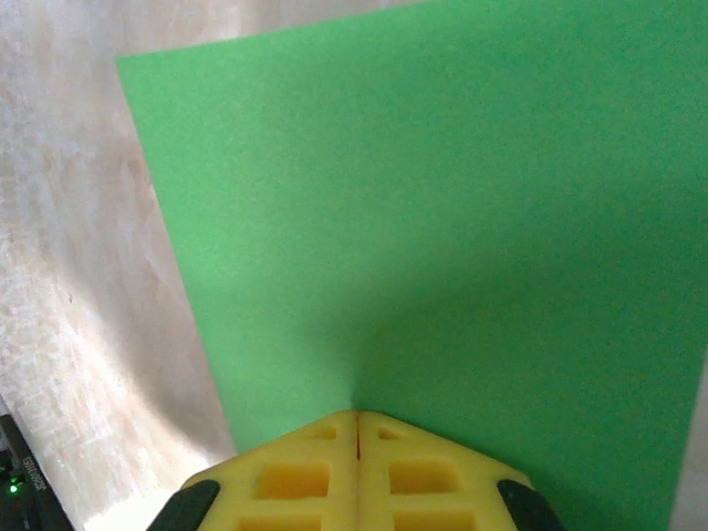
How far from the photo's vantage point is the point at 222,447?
0.140 meters

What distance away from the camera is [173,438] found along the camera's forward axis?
0.541 ft

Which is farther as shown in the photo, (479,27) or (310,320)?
(310,320)

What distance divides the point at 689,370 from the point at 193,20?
0.126 m

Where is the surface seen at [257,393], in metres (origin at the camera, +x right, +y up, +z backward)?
(-0.026, -0.033, -0.117)

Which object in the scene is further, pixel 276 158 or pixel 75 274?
pixel 75 274

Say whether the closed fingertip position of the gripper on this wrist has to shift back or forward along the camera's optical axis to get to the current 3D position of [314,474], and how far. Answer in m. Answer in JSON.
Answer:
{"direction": "back", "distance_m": 0.022}

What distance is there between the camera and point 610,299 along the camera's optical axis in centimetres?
5.7

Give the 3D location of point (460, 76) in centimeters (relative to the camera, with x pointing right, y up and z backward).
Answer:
(1.5, 2.8, -6.2)

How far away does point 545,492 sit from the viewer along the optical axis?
0.232ft

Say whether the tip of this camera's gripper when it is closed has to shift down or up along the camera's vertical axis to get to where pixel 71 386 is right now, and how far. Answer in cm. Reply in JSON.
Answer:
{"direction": "down", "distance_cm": 3.2}

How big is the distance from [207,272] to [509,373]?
3.41 inches

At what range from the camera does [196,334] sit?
13.8 cm

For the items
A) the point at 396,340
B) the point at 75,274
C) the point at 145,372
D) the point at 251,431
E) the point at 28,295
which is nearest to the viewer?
the point at 396,340

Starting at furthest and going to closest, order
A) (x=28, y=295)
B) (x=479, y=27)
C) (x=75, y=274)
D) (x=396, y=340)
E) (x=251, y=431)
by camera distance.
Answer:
1. (x=28, y=295)
2. (x=75, y=274)
3. (x=251, y=431)
4. (x=396, y=340)
5. (x=479, y=27)

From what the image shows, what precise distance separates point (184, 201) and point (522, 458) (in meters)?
0.105

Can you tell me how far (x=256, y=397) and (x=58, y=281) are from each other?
176 millimetres

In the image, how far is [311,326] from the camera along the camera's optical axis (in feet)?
0.313

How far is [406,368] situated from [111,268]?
146 millimetres

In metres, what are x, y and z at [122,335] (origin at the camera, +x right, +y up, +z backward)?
(-0.097, -0.027, -0.181)

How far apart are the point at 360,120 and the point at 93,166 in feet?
0.466

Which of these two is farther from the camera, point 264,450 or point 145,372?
point 145,372

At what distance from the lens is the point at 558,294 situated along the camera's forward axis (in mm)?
61

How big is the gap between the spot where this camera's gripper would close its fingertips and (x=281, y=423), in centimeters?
2.7

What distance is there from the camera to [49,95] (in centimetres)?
19.0

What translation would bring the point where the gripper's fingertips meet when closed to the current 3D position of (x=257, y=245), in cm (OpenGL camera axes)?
(-2.3, 4.1, -0.9)

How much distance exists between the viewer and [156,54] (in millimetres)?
122
